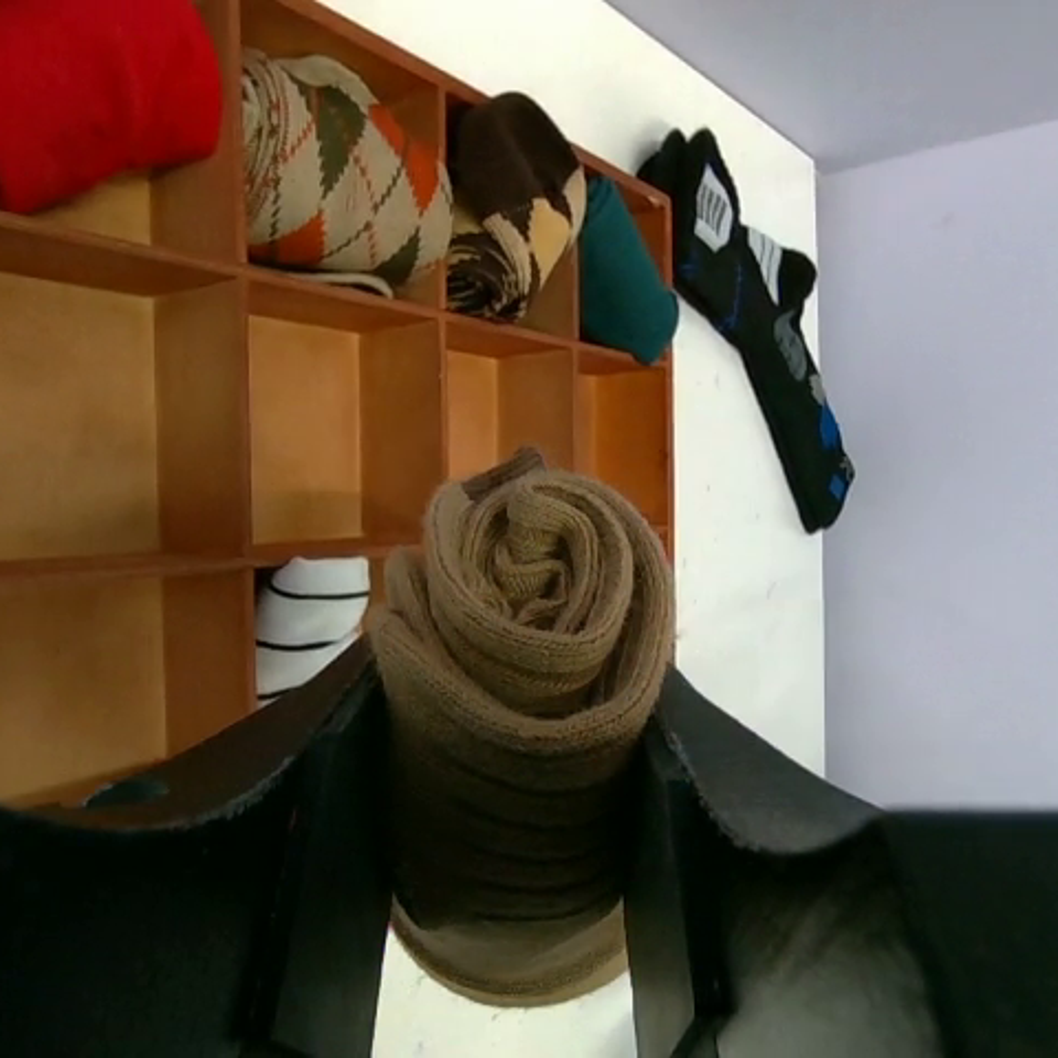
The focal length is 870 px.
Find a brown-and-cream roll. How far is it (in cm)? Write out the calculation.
Location: (512, 199)
Edge pixels: (516, 93), (516, 320)
Span in pixels = 320 - 93 = 227 px
Actual span ≈ 8.2 cm
Distance from the camera = focal length · actual span / span in pixels = 870 · 8.2 / 227 = 31.4 cm
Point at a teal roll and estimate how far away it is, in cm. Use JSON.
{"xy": [624, 274], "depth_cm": 39.9}
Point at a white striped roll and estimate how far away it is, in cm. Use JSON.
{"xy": [316, 620], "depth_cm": 26.4}
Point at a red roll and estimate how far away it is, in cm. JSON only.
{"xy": [49, 91], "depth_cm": 19.9}
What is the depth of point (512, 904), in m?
0.116
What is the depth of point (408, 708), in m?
0.111
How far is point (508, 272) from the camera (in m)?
0.316
